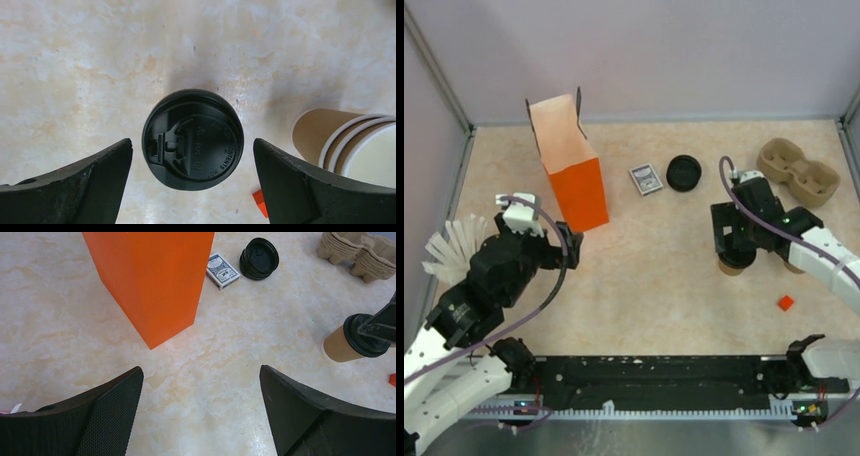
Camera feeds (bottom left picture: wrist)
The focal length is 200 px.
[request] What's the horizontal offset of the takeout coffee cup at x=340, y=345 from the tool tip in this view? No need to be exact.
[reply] 0.29 metres to the right
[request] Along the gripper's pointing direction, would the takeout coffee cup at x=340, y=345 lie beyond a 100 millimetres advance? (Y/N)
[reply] Y
